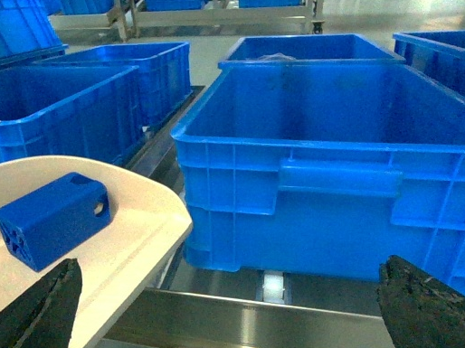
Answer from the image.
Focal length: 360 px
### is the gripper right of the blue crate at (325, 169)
no

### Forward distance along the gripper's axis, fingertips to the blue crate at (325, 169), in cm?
21.0 cm more.

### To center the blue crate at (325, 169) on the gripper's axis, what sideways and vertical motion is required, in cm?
You'd move 10.6 cm to the right and 7.4 cm down.

